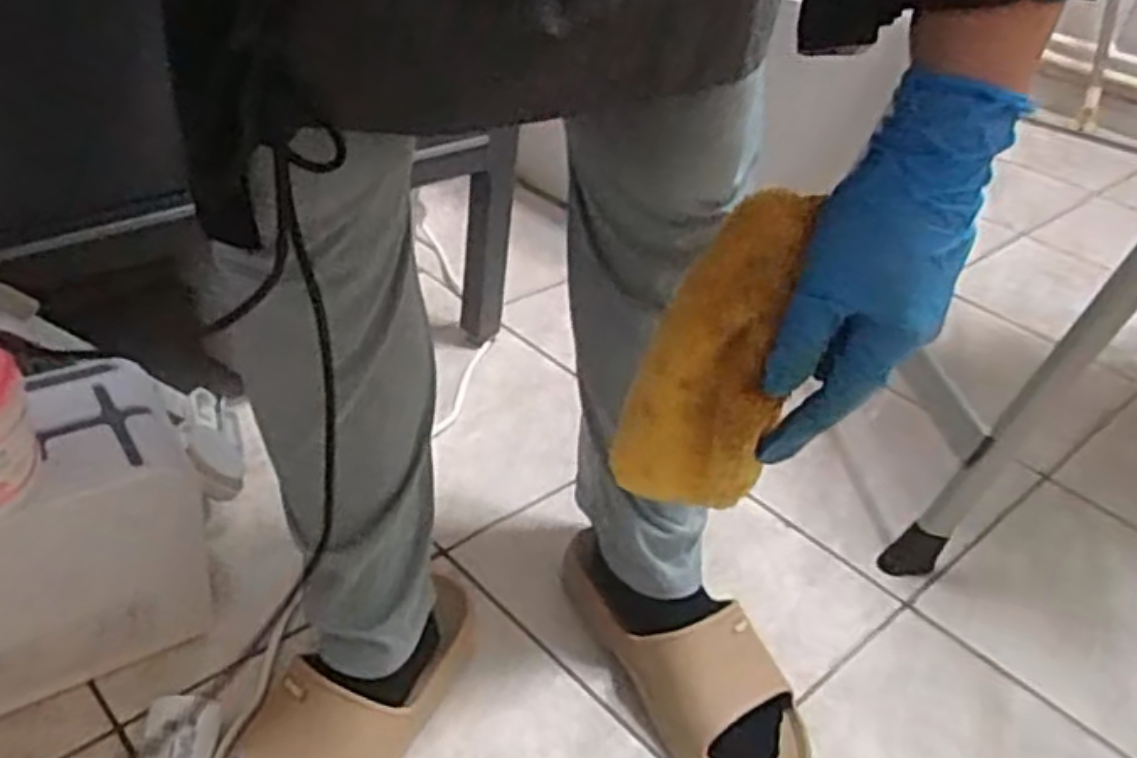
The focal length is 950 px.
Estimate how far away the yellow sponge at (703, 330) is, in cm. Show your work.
Edge pixels: (776, 188), (669, 503)
Physical span: about 15.4 cm
Span in pixels = sqrt((776 - 669)^2 + (503 - 188)^2) = 333 px
Depth = focal length * physical span / span in pixels = 950 * 15.4 / 333 = 43.9 cm
